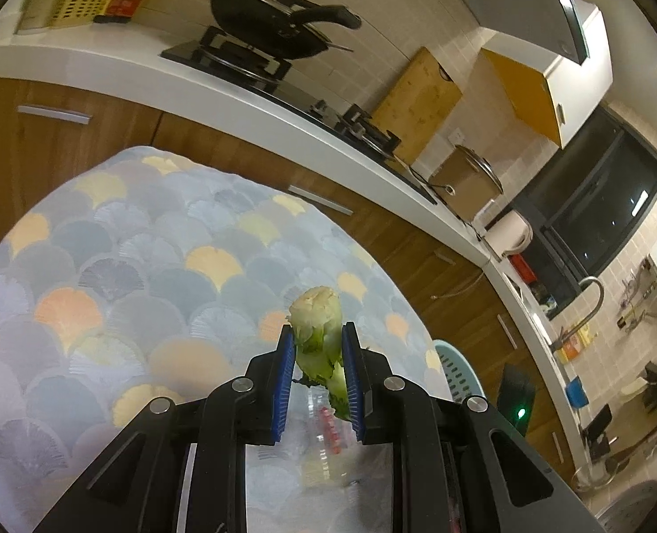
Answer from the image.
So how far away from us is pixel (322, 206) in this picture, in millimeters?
483 mm.
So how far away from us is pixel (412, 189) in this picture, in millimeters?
605 mm.
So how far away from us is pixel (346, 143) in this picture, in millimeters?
474 mm.
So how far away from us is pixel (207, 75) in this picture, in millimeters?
282 mm.
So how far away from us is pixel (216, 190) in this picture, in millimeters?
303 mm.
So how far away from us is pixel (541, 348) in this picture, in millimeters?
666 mm.
